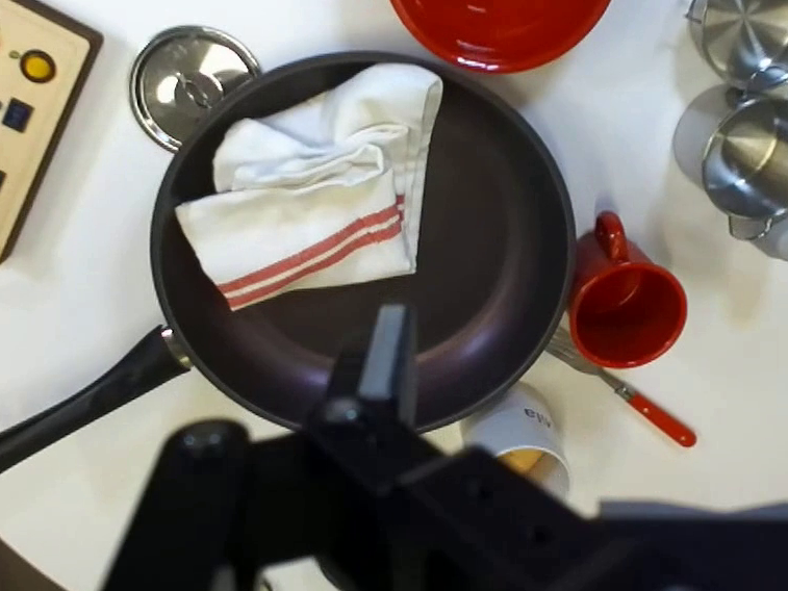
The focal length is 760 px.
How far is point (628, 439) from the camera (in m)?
0.718
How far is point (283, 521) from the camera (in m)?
0.110
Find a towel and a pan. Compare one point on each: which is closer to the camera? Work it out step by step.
Towel: at (307, 225), depth ≈ 55.7 cm
Pan: at (483, 289), depth ≈ 62.7 cm
Comparison: 55.7 < 62.7
Answer: towel
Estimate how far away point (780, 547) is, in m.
0.092
